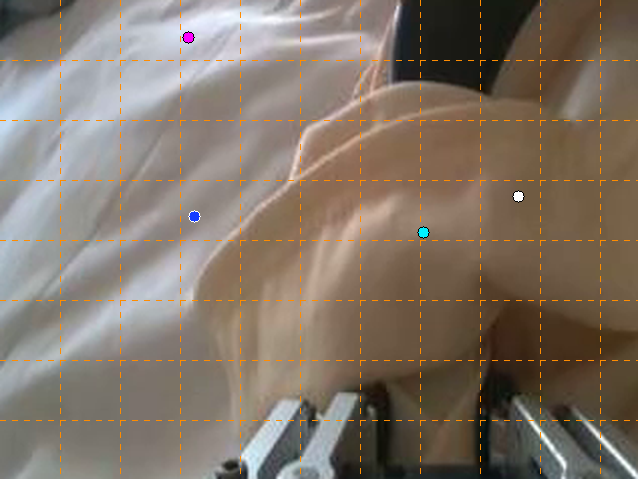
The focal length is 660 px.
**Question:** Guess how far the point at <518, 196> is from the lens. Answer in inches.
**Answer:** approx. 6.9 in

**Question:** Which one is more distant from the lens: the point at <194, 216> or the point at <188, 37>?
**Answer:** the point at <188, 37>

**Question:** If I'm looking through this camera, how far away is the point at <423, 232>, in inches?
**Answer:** approx. 7.1 in

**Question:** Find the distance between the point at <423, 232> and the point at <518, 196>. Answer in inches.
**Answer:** approx. 1.1 in

